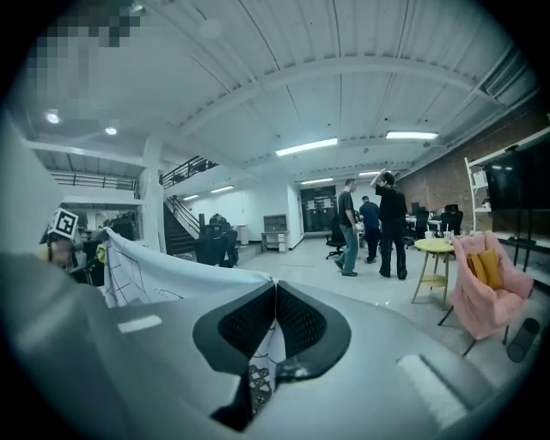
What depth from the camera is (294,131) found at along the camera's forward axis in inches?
88.51

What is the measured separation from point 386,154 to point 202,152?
15.555ft

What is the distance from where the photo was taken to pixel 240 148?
2686 mm

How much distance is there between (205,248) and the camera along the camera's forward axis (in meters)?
1.342

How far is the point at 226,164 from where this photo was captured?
2.940 metres

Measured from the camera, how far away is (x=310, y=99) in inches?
57.58

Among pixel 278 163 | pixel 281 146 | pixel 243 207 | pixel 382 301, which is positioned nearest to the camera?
pixel 382 301

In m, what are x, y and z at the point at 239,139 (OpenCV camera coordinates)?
(-0.812, -1.557, 2.365)

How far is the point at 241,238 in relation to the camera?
4519 millimetres

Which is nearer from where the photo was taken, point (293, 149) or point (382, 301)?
point (382, 301)

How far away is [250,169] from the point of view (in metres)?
3.667

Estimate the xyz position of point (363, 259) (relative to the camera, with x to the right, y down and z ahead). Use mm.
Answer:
(1918, 1012, 2570)

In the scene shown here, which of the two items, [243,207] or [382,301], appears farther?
[243,207]

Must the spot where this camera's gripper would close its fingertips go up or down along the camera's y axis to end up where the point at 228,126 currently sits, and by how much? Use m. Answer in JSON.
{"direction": "up", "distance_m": 1.623}

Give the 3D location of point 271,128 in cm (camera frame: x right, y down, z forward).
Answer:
(-13.0, -160.7, 211.8)

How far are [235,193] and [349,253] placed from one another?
4.269m

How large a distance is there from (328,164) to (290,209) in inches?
76.45

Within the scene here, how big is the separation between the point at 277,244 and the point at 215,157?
315.1 centimetres

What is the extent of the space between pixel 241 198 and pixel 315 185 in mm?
2970

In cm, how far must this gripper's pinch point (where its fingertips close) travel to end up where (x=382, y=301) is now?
193.5

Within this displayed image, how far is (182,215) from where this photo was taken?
4621 mm

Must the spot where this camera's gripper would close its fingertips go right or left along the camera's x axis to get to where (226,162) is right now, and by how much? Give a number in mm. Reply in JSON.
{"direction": "left", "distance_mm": 1289}

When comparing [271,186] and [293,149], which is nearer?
[293,149]

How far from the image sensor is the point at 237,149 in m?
2.755

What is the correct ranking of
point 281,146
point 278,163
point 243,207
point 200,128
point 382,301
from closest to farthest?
1. point 382,301
2. point 200,128
3. point 281,146
4. point 278,163
5. point 243,207

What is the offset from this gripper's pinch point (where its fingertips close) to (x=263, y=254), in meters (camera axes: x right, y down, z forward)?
(-0.479, 1.166, 3.806)

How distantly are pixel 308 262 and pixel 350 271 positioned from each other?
108.4 cm
